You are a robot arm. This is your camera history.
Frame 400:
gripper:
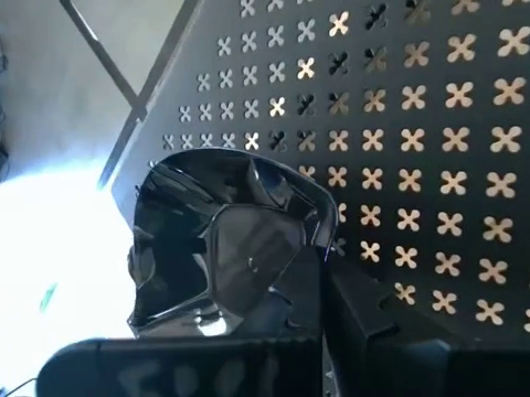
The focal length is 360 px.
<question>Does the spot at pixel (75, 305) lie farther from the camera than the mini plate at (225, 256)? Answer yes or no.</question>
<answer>Yes</answer>
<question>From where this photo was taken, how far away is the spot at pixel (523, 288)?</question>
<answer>0.085m, roughly.</answer>
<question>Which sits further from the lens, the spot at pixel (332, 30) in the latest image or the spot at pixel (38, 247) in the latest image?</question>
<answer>The more distant is the spot at pixel (38, 247) in the latest image.</answer>
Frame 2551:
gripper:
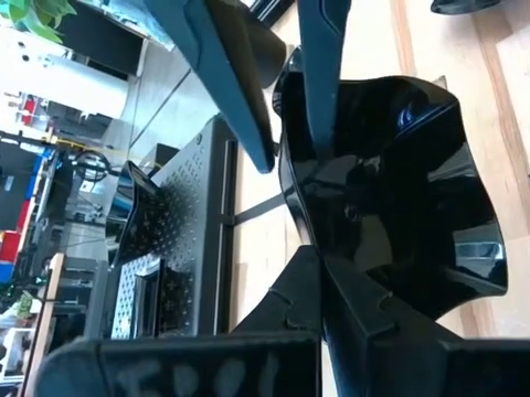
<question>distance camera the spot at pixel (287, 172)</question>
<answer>Around 0.127m.</answer>
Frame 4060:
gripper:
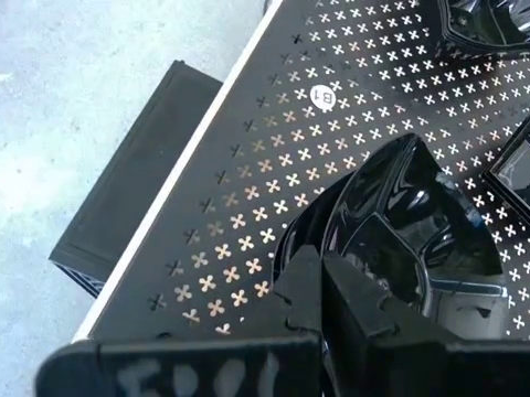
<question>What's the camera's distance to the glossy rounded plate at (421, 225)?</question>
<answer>Roughly 0.143m from the viewpoint.</answer>
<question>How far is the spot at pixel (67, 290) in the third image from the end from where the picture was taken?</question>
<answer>Looks like 2.572m.</answer>
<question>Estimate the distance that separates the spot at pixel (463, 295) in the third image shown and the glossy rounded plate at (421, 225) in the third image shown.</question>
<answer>roughly 0.033m</answer>
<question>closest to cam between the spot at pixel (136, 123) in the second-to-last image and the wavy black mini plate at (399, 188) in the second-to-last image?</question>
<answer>The wavy black mini plate at (399, 188) in the second-to-last image is closer to the camera.</answer>
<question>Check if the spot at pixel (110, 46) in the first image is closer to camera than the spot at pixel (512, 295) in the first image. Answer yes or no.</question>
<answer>No</answer>
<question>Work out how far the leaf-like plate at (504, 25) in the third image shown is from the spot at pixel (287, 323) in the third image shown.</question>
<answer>roughly 0.246m</answer>
